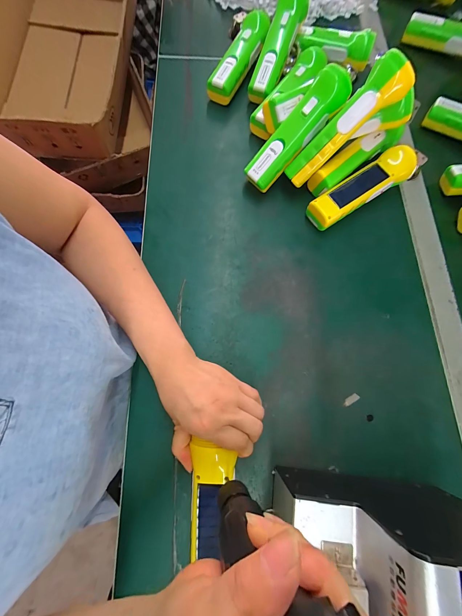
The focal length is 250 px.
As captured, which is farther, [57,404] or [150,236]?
[150,236]

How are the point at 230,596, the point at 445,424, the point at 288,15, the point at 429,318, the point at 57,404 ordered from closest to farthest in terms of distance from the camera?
the point at 230,596 → the point at 57,404 → the point at 445,424 → the point at 429,318 → the point at 288,15

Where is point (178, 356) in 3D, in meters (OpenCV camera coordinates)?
(-0.056, 0.052, 0.267)

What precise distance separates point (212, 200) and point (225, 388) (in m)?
0.276

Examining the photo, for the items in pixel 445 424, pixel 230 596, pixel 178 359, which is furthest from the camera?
pixel 445 424

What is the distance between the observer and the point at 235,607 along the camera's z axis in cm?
9.5

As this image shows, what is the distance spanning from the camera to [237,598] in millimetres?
96

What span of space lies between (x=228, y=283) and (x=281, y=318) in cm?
8.5

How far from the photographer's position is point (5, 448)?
140 mm

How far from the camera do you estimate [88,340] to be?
0.599 feet

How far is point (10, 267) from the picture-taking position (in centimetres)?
15.2

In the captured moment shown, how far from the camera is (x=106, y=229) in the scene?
0.277 metres

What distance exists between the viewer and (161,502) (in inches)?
10.90

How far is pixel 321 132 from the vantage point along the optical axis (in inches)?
13.18

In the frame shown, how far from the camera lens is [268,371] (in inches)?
12.40

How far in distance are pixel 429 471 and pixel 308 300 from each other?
235 mm

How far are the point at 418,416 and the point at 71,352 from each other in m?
0.376

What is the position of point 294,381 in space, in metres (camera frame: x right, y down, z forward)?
(0.079, 0.091, 0.313)

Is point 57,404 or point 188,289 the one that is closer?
point 57,404

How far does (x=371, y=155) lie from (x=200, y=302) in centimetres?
33.6

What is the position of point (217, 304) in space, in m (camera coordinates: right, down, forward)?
(-0.019, -0.005, 0.337)

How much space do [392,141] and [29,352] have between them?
20.06 inches
